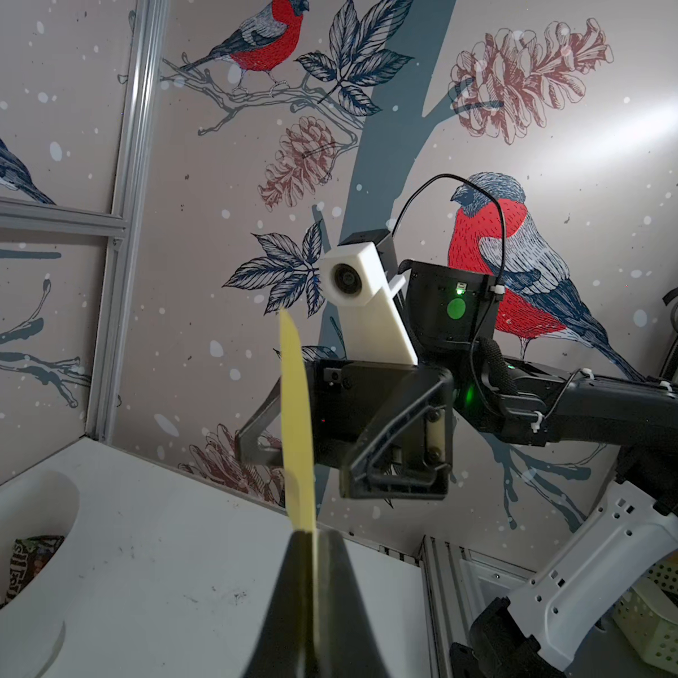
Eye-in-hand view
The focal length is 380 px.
**Question:** What translation, sideways and vertical only, points the jaws at the yellow paper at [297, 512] (millimetres)? A rough figure will do. Return JSON. Use signs: + is right and down.
**Answer:** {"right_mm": -7, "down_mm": -6}

**Question:** I want to know how far the yellow paper is from the camera. I need it in millimetres. A rough figure will do. Return JSON.
**Answer:** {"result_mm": 97}

